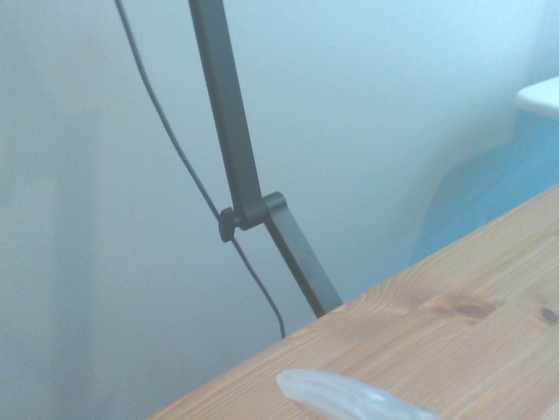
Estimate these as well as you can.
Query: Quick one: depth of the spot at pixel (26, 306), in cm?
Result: Close to 64.6 centimeters.
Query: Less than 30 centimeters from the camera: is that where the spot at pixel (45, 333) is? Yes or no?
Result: No
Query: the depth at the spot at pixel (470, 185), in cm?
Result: Close to 107.9 centimeters.
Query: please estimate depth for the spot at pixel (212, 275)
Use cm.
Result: About 79.2 centimeters.
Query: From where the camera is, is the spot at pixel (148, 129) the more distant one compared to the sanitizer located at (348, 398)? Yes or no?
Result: Yes
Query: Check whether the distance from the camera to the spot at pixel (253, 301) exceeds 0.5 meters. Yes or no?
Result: Yes
